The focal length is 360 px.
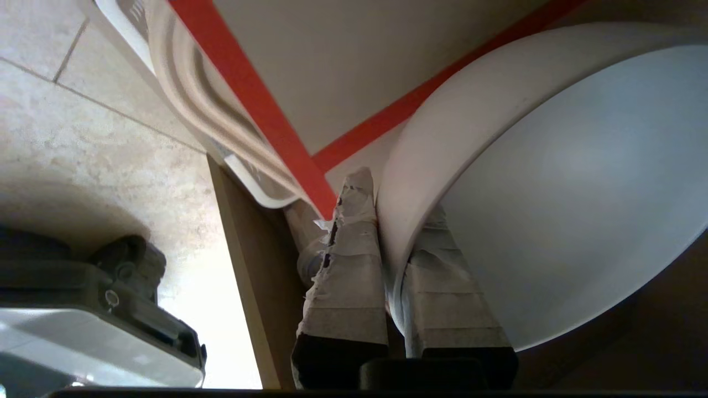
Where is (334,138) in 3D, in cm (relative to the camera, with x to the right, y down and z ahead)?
(-0.6, -2.4, 12.5)

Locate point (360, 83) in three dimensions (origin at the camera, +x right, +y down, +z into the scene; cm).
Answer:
(0.3, -4.0, 11.6)

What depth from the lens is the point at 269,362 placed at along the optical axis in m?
0.302

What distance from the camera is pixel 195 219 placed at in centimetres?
66.3

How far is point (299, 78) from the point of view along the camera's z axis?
0.354 feet

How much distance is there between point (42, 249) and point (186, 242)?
22.2cm

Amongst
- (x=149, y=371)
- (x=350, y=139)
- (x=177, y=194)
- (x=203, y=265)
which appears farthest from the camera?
(x=203, y=265)

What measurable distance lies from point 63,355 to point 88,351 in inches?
0.90

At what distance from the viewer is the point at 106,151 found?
21.03 inches

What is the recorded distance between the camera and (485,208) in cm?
19.2

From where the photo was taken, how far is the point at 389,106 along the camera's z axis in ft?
0.414

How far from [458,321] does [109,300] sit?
48.4 cm

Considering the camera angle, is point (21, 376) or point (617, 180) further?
point (21, 376)

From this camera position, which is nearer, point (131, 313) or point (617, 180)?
point (617, 180)

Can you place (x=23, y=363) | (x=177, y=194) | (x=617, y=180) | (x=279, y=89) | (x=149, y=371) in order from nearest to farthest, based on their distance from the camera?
(x=279, y=89) → (x=617, y=180) → (x=23, y=363) → (x=149, y=371) → (x=177, y=194)

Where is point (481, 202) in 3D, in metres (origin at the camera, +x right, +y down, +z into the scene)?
(0.068, -0.002, 0.190)

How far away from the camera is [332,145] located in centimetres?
12.7

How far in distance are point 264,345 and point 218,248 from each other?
0.454 meters

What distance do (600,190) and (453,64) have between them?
0.115 metres

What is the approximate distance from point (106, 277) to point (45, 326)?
0.078m

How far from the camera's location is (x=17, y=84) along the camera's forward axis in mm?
449

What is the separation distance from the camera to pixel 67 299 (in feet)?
1.293

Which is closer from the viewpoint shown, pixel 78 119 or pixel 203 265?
pixel 78 119
